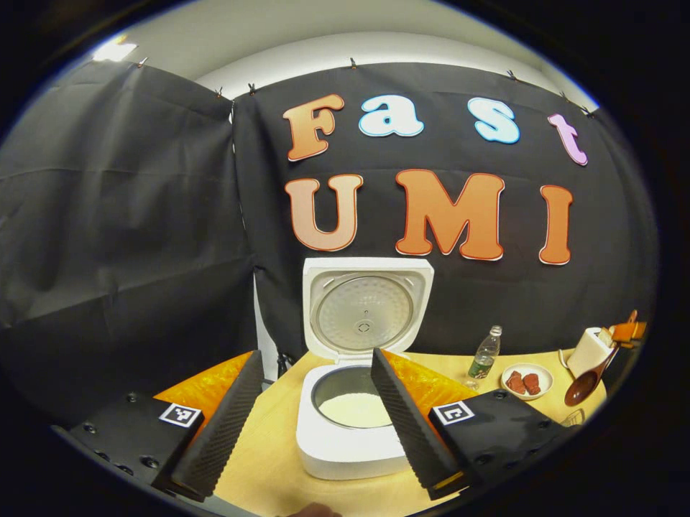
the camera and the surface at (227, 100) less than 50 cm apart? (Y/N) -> N
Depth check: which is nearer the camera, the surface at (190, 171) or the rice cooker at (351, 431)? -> rice cooker at (351, 431)
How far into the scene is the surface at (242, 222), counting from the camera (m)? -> 1.029
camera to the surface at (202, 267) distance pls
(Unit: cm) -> 75.1
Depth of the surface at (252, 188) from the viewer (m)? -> 0.990
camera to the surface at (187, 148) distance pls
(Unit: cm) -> 66.5
